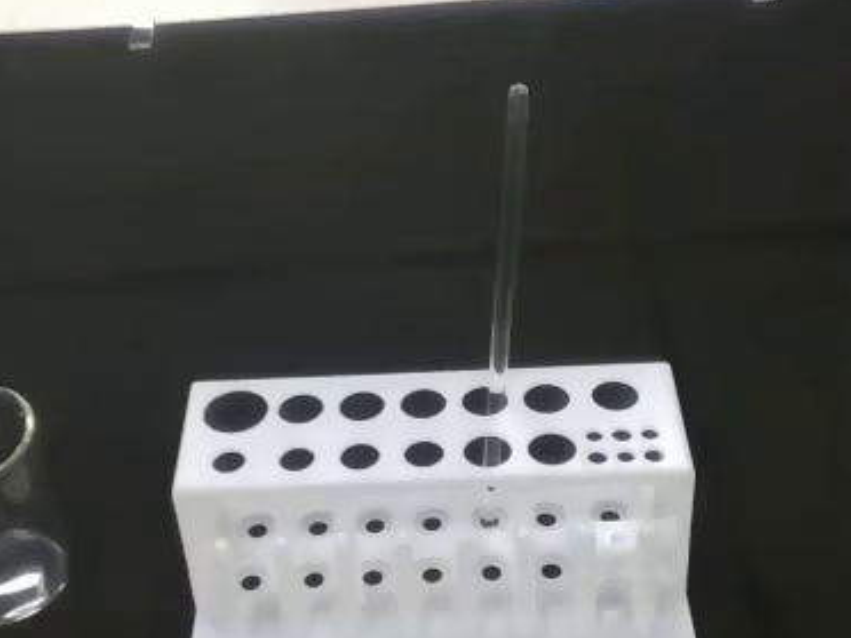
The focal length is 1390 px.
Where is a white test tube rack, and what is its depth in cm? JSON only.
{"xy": [440, 515], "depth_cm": 62.2}
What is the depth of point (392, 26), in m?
1.122
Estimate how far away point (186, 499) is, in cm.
61.5
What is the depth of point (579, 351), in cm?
80.0
